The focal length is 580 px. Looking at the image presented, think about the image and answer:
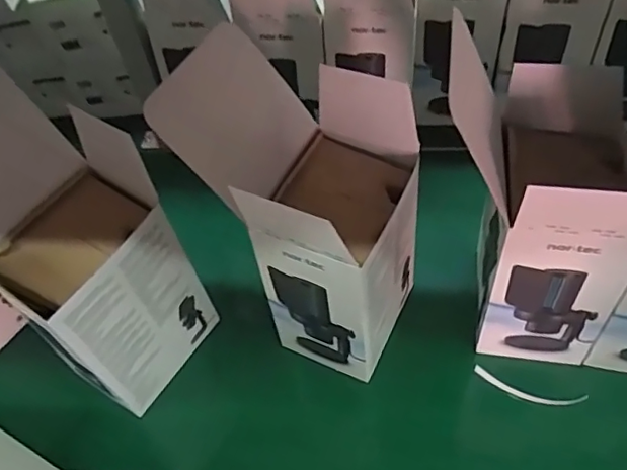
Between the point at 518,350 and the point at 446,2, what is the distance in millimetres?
443

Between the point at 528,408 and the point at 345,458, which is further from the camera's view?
the point at 528,408

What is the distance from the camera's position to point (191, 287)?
2.123 feet

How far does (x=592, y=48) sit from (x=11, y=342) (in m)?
0.836

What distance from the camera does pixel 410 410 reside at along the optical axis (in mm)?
753

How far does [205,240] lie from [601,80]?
614 mm

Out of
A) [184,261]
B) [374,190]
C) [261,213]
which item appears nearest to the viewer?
[261,213]

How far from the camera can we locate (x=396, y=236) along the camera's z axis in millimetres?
552

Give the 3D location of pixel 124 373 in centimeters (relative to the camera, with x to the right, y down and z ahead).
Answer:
(-19.9, 14.5, 60.3)

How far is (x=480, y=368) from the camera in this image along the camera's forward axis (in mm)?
653

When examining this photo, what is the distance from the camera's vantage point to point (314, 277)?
0.528 meters

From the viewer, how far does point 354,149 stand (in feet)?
1.901

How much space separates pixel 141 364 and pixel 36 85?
0.543m

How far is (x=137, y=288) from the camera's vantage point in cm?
56.1

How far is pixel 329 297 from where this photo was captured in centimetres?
54.7

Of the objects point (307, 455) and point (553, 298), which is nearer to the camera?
point (553, 298)

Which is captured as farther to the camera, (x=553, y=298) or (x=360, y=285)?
(x=553, y=298)

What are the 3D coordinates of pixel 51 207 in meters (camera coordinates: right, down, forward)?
(-0.259, -0.027, 0.568)

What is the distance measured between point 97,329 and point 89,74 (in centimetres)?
52.8

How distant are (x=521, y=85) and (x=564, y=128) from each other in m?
0.061

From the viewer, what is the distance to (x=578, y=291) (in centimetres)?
53.8

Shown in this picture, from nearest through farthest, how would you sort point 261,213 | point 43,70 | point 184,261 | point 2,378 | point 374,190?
point 261,213
point 374,190
point 184,261
point 2,378
point 43,70

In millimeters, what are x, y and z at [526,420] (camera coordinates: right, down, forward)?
(335, 293, 907)
